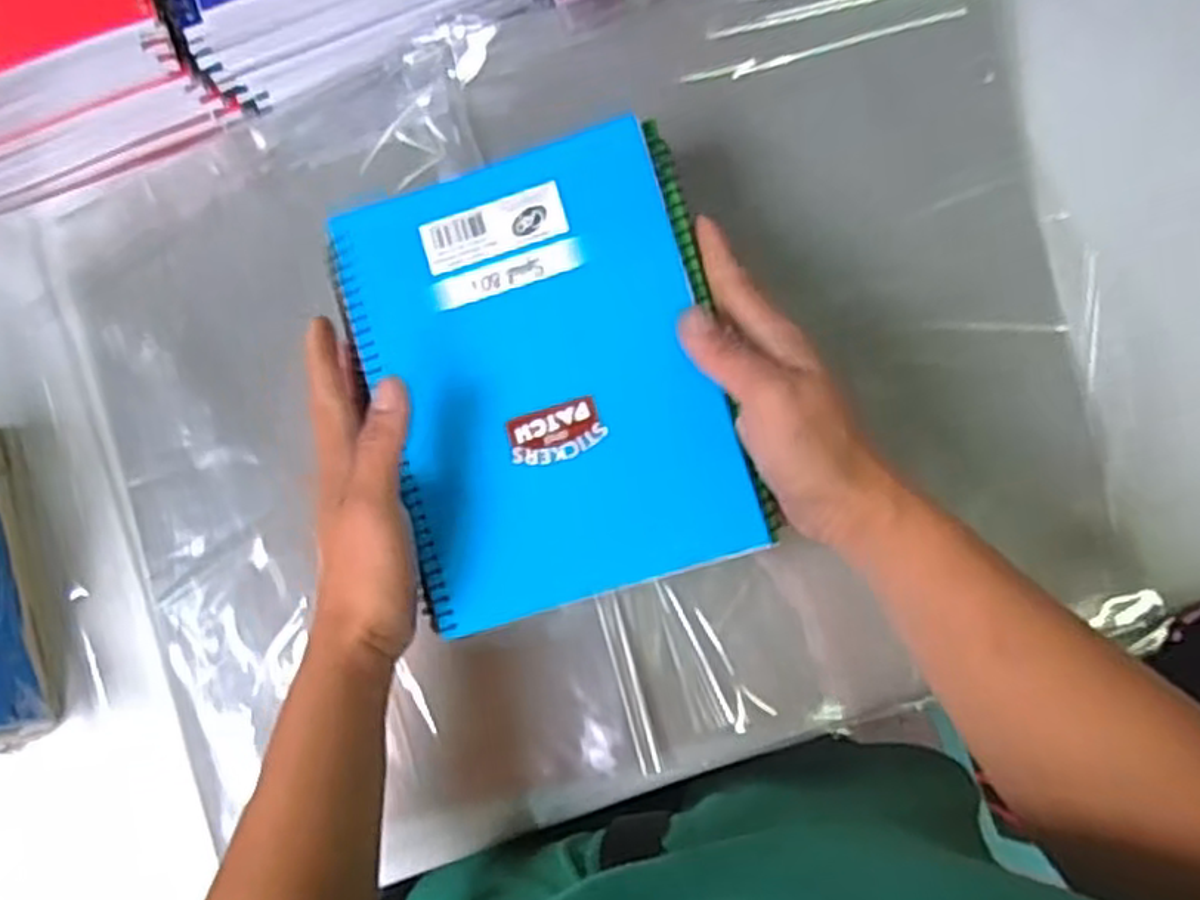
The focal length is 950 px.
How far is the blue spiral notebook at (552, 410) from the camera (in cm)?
41.9
